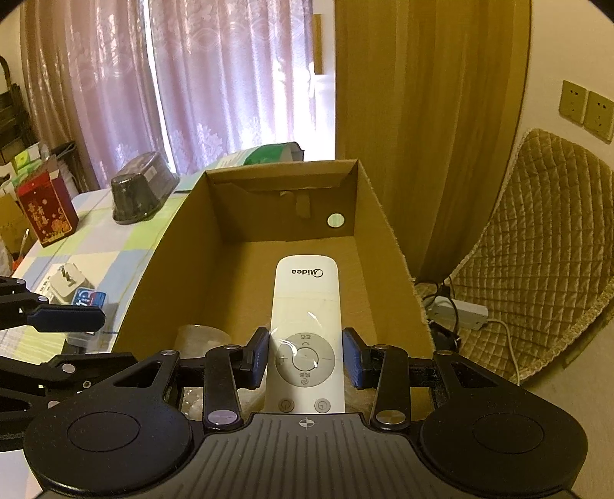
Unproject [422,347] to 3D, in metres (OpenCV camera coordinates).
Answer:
(0.074, 0.052, 0.167)

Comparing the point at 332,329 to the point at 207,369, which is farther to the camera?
the point at 332,329

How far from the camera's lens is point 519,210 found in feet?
1.739

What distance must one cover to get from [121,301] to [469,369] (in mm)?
433

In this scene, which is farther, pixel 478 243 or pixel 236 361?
pixel 478 243

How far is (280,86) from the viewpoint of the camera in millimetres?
1190

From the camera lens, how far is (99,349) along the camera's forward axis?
11.79 inches

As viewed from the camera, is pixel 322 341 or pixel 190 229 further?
pixel 190 229

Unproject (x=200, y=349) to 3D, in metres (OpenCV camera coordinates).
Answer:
(-0.094, 0.075, 0.239)

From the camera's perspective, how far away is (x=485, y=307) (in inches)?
24.71

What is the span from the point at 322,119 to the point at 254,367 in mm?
1403

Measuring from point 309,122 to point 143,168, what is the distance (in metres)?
1.011

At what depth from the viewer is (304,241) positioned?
1.438ft

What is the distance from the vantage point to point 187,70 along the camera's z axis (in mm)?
1104

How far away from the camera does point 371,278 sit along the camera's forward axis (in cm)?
33.0

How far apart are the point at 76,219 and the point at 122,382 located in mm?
701

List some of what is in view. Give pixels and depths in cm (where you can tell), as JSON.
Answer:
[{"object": "white Midea remote", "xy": [306, 307], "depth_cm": 15.4}, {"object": "red carton", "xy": [46, 209]}, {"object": "box", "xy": [192, 246], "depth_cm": 32.0}]

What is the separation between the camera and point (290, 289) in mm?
162
